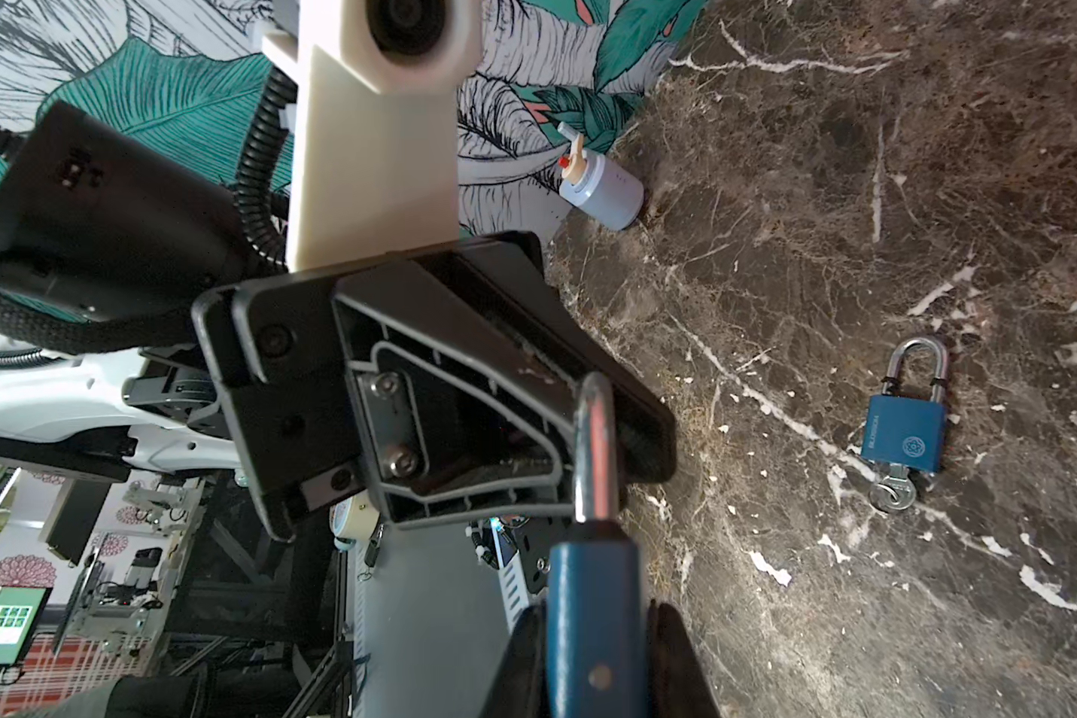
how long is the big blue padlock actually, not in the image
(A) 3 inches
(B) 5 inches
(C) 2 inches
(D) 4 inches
(D) 4 inches
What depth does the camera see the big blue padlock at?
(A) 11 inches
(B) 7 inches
(A) 11 inches
